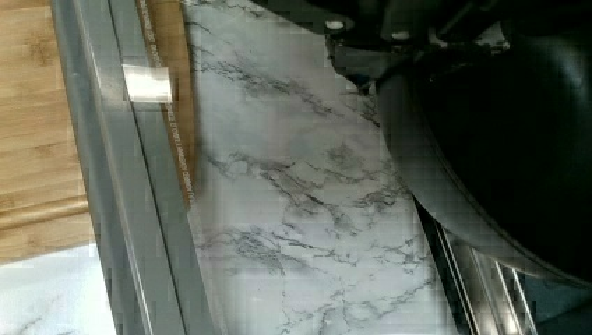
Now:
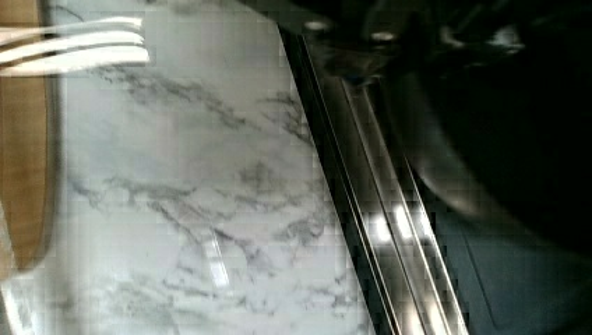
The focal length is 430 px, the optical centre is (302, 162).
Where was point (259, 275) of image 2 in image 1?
[343, 233]
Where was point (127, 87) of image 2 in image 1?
[244, 84]
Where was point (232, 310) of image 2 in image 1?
[324, 259]
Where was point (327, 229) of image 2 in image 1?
[398, 200]
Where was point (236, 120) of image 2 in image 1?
[324, 109]
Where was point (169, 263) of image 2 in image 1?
[276, 219]
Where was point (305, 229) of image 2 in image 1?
[380, 199]
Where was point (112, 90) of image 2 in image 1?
[233, 86]
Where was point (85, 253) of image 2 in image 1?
[217, 208]
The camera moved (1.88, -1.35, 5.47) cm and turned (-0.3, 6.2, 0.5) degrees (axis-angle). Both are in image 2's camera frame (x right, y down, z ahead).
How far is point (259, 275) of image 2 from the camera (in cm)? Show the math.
Match in image 1: (343, 233)
Lens distortion: small
Without the rotation = (343, 233) rotated by (0.3, -6.2, -0.5) degrees = (297, 230)
Disparity in y = 230 − 275 = -45 px
Pixels from centre = 230 − 162 = 68 px
Depth = (focal length × move down − pixels from centre × move ahead) ÷ disparity = (430 × (-1.35) − 68 × 5.47) ÷ (-45) = (-580.5 − 371.96) ÷ (-45) = -952.46 ÷ (-45) = 21.2 cm
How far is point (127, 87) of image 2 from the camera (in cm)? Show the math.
Match in image 1: (244, 84)
Lens distortion: small
Without the rotation = (244, 84) rotated by (0.3, -6.2, -0.5) degrees = (195, 81)
Disparity in x = 195 − 127 = 68 px
Pixels from centre = 195 − 302 = -107 px
Depth = (focal length × move right − pixels from centre × move ahead) ÷ disparity = (430 × 1.88 − (-107) × 5.47) ÷ 68 = (808.4 − (-585.29)) ÷ 68 = 1393.69 ÷ 68 = 20.5 cm
